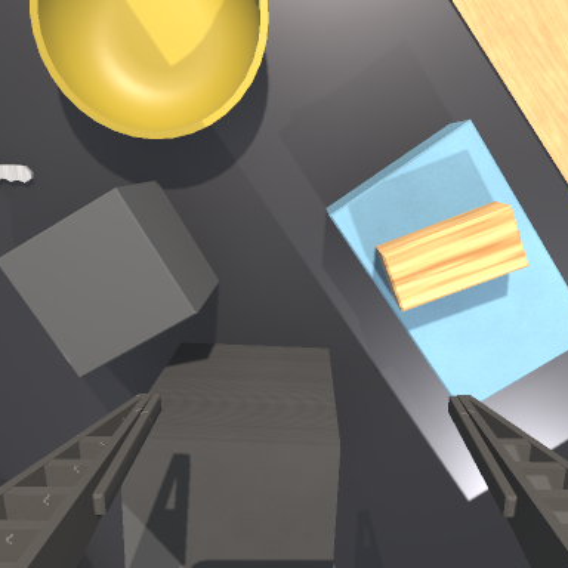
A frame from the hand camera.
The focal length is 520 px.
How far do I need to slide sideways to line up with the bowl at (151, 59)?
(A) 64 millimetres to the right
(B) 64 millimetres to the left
B
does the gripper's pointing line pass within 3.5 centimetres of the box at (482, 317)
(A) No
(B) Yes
A
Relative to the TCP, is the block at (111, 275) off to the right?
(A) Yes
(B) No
B
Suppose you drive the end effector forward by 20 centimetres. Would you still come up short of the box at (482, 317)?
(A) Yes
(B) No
B
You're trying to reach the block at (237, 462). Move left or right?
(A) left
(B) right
A
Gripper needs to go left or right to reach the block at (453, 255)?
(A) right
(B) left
A
